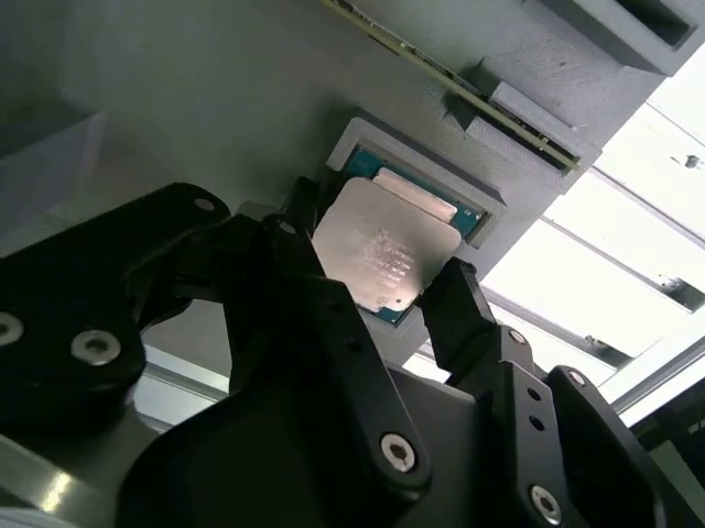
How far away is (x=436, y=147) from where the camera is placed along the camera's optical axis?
140 mm

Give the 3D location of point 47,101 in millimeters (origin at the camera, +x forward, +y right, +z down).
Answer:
(135, -95, -50)

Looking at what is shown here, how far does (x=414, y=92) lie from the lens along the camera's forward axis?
131 mm

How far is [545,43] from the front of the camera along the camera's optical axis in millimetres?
123

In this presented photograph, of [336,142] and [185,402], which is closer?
[336,142]

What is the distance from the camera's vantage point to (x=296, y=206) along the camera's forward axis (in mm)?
126

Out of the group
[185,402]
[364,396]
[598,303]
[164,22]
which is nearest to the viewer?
[364,396]

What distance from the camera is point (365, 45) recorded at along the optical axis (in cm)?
12.5

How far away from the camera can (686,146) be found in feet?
0.48

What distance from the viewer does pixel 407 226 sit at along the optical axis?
14.0 centimetres

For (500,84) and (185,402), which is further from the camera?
(185,402)

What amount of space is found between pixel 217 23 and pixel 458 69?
7.1 centimetres

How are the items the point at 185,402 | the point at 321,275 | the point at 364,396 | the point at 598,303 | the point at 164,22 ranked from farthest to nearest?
the point at 185,402 → the point at 598,303 → the point at 164,22 → the point at 321,275 → the point at 364,396

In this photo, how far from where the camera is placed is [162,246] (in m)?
0.08

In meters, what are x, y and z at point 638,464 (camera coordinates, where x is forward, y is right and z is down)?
(0.085, 0.057, 0.040)

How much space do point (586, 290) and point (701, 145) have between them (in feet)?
0.21

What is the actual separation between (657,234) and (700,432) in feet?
4.27

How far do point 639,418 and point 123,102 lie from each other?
0.26 metres

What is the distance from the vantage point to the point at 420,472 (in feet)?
0.20

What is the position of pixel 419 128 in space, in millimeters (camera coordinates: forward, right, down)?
(137, 21, -42)

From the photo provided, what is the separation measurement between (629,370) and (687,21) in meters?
0.15

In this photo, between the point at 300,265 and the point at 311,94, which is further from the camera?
the point at 311,94

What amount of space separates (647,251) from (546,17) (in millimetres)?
101
